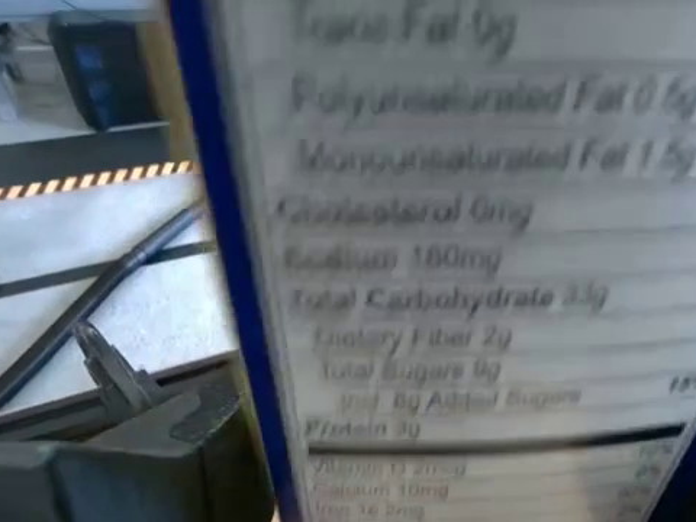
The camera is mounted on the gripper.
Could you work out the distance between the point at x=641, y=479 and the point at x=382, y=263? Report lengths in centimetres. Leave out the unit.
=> 4.7
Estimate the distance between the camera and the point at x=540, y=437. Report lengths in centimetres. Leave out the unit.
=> 5.6
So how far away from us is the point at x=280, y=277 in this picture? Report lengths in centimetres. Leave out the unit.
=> 4.8
